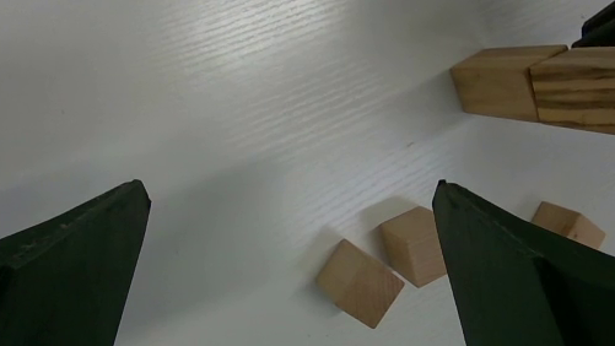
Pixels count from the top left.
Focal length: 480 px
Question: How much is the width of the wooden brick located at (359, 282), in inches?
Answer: 1.6 in.

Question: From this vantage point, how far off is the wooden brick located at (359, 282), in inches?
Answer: 9.7 in.

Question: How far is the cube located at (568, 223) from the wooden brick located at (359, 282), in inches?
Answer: 5.7 in.

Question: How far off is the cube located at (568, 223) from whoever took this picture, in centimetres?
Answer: 29.6 cm.

